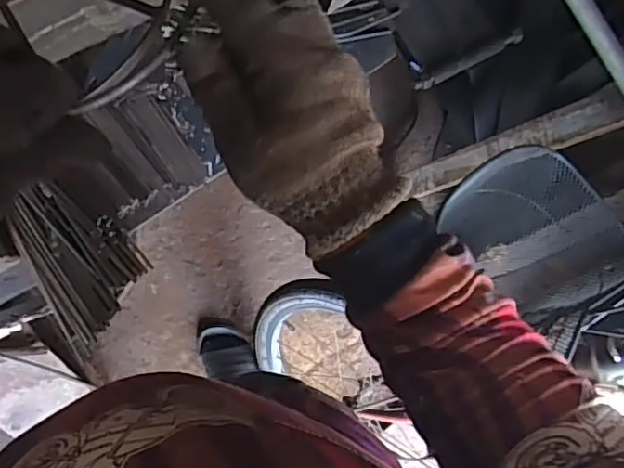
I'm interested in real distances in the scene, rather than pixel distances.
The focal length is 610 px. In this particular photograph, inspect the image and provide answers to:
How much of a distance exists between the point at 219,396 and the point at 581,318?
0.51 m

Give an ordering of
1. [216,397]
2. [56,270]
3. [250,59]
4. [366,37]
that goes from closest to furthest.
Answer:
[250,59], [216,397], [56,270], [366,37]

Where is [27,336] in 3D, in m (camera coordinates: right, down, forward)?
(-0.465, 0.168, 0.997)

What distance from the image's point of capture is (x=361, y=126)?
0.33 metres

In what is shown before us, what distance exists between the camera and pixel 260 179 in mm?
315

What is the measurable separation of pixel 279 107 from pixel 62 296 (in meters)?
0.66

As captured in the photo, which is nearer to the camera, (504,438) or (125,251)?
(504,438)

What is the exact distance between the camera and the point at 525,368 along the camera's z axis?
321mm

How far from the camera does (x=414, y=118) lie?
1.36 m

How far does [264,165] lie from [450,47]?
78.0 centimetres

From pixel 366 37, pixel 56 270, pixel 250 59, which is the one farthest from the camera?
pixel 366 37

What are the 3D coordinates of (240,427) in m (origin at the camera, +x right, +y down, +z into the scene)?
(-0.038, 0.103, 0.324)

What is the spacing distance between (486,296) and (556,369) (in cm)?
5.3

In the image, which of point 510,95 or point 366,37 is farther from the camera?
point 510,95

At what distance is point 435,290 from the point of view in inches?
12.76

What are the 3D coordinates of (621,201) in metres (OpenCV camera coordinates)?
(0.479, -0.051, 0.951)

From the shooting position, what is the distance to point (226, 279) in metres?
1.30

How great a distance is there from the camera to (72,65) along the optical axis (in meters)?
0.84

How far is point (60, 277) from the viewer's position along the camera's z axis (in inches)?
33.42

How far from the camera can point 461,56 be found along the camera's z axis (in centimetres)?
100.4

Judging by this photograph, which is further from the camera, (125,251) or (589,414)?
(125,251)

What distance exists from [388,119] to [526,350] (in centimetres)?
108.3

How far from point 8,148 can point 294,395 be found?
0.33 meters
